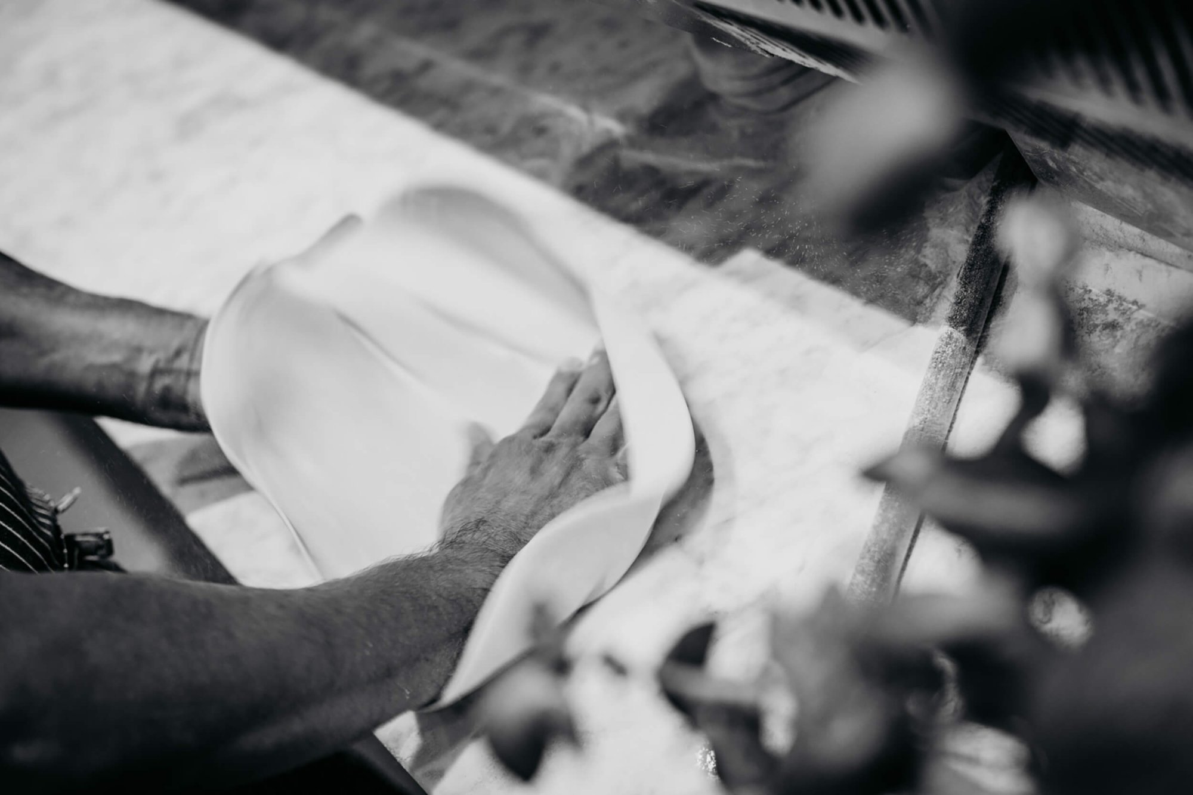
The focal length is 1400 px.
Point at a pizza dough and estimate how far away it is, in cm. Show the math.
Position in the image: (413, 389)
Edges: (234, 293), (652, 518)
Apparent span = sqrt((652 - 234)^2 + (518 - 293)^2) = 475 px
Actual span ≈ 34.0 cm
Depth = focal length * actual span / apparent span = 1400 * 34.0 / 475 = 100.2 cm
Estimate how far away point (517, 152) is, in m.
1.218
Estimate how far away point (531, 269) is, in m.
1.004
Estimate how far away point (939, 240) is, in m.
0.980
